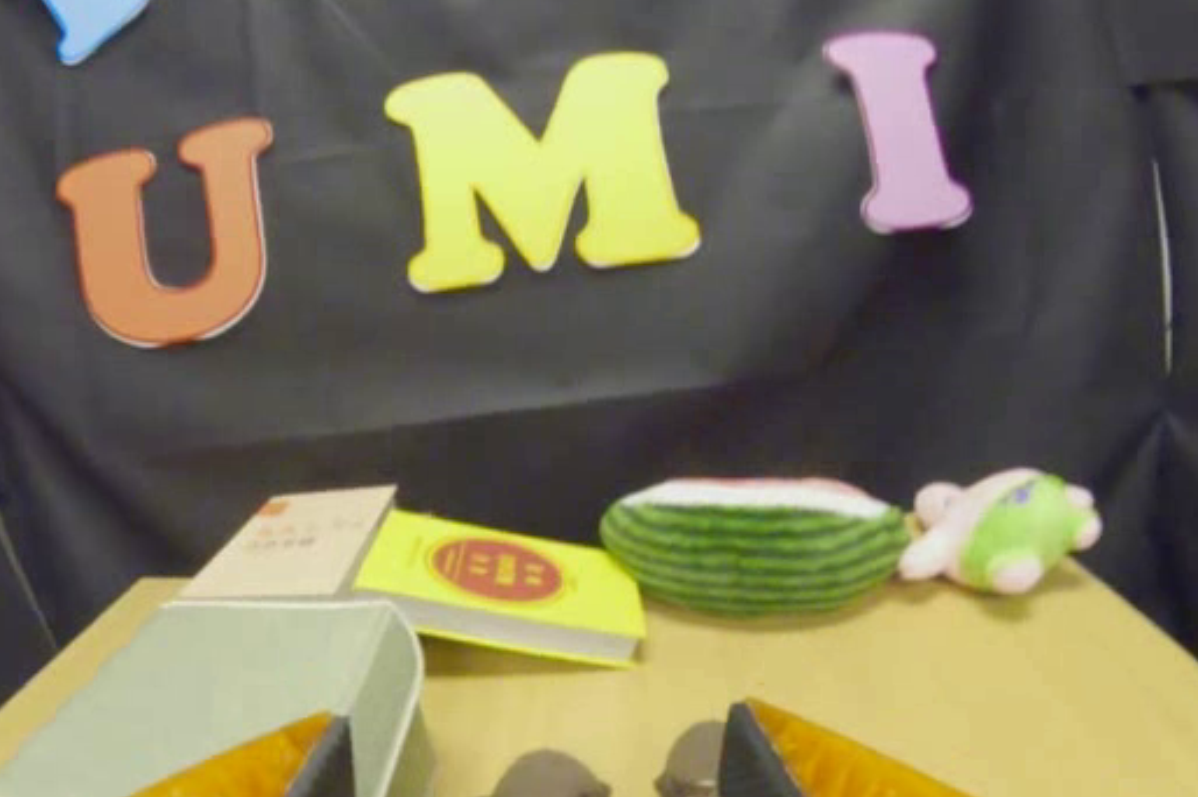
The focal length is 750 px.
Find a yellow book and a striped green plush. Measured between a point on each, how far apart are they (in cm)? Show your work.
Yellow book: pixel (497, 588), depth ≈ 68.5 cm
Striped green plush: pixel (737, 548), depth ≈ 64.8 cm
Offset across the image ≈ 22.2 cm
Depth offset = 68.5 - 64.8 = 3.7 cm
Distance = sqrt(offset across the image^2 + depth offset^2) = sqrt(22.2^2 + 3.7^2) = 22.5 cm
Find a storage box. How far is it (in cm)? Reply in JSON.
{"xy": [217, 669], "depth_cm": 40.2}
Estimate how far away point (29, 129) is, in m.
0.846
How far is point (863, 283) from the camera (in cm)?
84.9
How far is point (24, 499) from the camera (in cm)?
99.0
